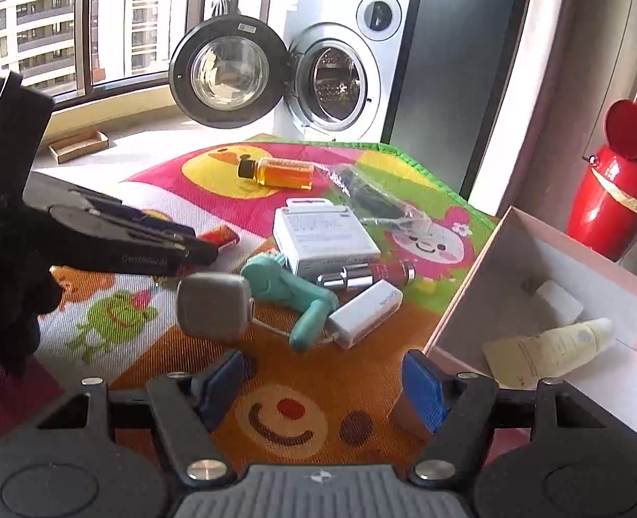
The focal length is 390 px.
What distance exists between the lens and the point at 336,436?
0.20 meters

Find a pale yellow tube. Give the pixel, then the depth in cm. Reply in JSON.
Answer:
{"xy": [550, 345], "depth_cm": 24.8}

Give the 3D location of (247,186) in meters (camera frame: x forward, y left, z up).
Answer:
(0.399, 0.075, 0.076)

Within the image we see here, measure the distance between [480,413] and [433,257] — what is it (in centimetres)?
28.1

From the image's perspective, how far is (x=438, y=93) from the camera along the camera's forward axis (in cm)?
112.7

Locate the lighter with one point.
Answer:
(221, 236)

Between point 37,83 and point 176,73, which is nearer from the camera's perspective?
point 176,73

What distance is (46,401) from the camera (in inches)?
6.92

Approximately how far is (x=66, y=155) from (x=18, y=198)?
1807 mm

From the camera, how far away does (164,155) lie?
164.7cm

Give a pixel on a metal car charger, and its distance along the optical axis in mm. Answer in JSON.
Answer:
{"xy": [369, 275], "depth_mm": 283}

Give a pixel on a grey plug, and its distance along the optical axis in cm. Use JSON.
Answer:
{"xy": [213, 304], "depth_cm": 20.5}

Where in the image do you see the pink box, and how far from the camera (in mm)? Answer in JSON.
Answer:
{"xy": [576, 299], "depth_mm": 291}

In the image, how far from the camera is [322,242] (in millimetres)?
296

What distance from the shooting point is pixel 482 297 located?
30.1 centimetres

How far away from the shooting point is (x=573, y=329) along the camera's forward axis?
25.5cm

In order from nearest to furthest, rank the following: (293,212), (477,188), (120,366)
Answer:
1. (120,366)
2. (293,212)
3. (477,188)

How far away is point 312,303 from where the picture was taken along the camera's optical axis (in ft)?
0.82

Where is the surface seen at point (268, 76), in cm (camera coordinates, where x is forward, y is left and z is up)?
(148.0, 21.0, 76.4)

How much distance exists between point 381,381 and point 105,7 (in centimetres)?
233.1

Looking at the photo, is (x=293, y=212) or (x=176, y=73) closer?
(x=293, y=212)

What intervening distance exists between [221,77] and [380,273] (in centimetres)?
154.2

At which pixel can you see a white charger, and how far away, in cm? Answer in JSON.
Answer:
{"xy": [369, 312], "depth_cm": 25.4}
